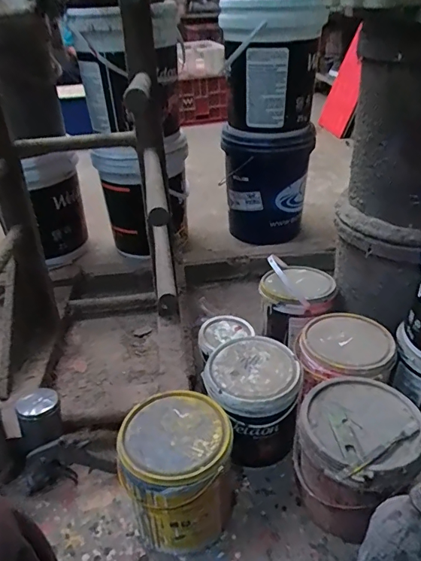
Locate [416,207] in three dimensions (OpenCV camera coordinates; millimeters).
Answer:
(399, -140, 854)

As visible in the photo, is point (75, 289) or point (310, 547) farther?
point (75, 289)

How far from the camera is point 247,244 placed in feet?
4.940

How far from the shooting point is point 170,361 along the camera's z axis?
1.045 metres

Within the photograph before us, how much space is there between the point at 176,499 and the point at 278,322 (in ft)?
1.673

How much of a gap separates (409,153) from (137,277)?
892 mm

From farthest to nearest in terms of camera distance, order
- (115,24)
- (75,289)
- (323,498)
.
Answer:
(75,289), (115,24), (323,498)

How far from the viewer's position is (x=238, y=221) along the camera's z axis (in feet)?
5.536

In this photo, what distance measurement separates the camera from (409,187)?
0.844m

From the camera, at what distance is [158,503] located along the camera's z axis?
0.658 m

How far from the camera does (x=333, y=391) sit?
30.17 inches

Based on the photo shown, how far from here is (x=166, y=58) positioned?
3.579 feet

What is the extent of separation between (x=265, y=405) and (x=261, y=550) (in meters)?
0.237

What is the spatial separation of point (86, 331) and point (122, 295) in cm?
17.0

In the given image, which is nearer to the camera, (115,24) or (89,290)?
(115,24)

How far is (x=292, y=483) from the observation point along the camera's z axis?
83.8cm

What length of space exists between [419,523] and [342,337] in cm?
42.7

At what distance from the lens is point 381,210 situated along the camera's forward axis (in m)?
0.899

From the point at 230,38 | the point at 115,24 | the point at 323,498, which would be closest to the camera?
the point at 323,498

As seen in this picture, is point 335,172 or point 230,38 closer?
point 230,38

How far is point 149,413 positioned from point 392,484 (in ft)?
1.271

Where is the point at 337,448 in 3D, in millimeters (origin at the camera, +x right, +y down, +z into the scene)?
(188, 250, 656)

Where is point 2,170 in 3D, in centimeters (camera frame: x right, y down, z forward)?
(-44.4, -23.5, 94.4)
